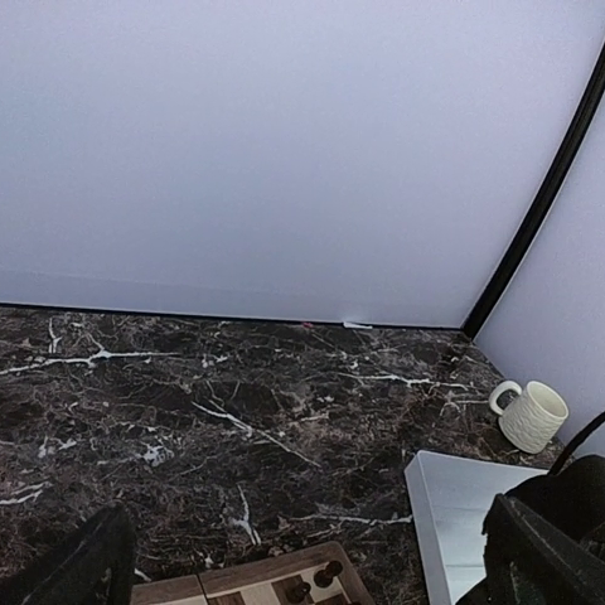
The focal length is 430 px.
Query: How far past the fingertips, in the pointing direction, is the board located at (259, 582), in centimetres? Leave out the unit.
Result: 12.8
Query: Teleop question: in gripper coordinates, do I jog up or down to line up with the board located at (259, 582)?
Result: down
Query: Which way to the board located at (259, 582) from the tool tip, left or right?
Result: left
